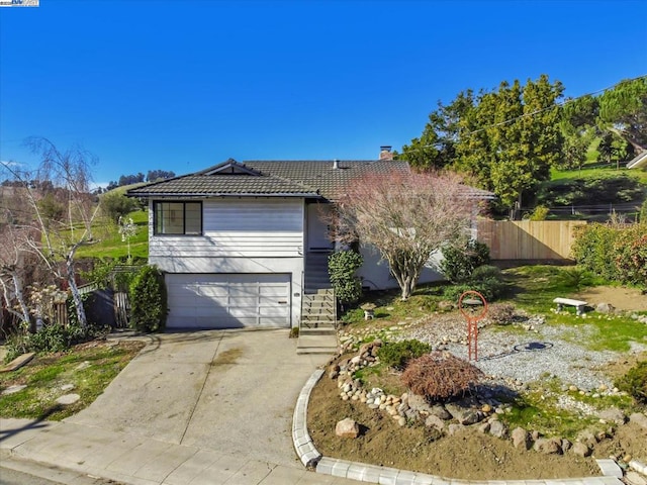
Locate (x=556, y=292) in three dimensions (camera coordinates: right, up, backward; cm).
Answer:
(797, -171, -1449)

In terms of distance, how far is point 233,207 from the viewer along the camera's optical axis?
588 inches

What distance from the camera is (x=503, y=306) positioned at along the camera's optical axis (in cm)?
1227

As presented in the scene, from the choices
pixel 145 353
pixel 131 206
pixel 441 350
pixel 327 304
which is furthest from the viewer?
pixel 131 206

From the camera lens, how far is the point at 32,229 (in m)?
13.6

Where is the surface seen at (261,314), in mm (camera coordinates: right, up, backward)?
(-2208, -2568, -15047)

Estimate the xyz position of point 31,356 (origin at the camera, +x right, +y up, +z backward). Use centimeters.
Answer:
(-811, -316, -1178)

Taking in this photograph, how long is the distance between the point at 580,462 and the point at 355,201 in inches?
402

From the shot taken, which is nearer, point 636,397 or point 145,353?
point 636,397

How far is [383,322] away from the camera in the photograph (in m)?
12.7

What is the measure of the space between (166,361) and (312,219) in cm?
871

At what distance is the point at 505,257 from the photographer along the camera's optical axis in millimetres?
22016

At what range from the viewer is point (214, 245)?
14914 mm

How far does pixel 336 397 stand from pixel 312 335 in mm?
4670

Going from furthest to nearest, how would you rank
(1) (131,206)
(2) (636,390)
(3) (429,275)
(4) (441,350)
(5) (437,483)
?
1. (1) (131,206)
2. (3) (429,275)
3. (4) (441,350)
4. (2) (636,390)
5. (5) (437,483)

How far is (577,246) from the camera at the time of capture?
738 inches

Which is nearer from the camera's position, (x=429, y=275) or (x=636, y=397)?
(x=636, y=397)

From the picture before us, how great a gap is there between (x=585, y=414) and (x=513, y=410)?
1100mm

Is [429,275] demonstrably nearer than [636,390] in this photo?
No

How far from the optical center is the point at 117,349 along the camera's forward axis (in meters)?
12.2

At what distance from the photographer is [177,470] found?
6.38 meters

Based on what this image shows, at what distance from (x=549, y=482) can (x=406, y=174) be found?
11.9 meters

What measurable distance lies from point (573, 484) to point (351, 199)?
10.8m
